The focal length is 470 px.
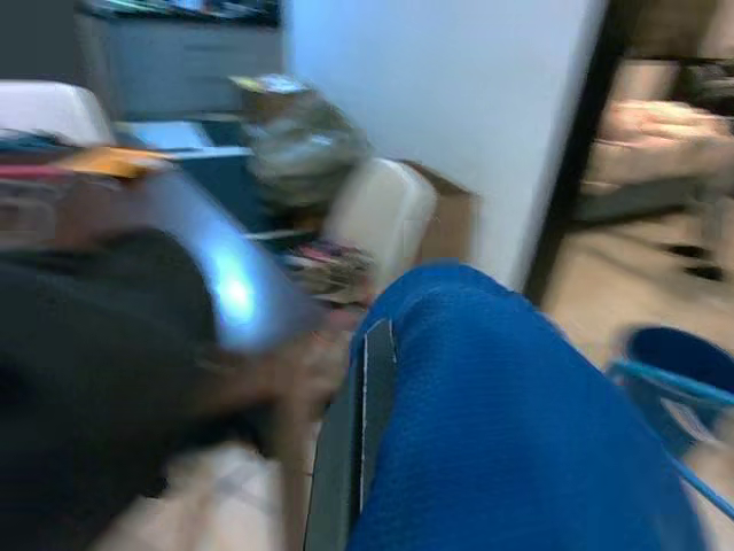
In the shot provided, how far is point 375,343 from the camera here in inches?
3.33

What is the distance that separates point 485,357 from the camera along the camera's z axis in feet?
0.239

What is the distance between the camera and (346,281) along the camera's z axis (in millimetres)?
804

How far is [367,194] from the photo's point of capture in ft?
2.868

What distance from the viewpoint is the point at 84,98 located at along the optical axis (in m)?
1.127

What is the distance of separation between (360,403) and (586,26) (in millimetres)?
1351

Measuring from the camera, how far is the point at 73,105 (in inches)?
44.07

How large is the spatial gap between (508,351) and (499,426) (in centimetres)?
1.3

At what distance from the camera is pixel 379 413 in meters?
0.072

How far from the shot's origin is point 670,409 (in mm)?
1024

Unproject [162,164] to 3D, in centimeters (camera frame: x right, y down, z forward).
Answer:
(-38.4, -20.1, 86.1)

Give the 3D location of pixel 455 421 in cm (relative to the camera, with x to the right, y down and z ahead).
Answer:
(1.2, 2.1, 6.6)

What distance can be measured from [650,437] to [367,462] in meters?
0.051

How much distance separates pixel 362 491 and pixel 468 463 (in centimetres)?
1.5

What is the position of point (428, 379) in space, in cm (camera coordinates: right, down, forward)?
(0.9, 1.6, 7.1)

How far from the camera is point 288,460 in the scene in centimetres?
51.6

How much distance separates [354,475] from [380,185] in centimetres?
81.2

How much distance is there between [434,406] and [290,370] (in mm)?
404
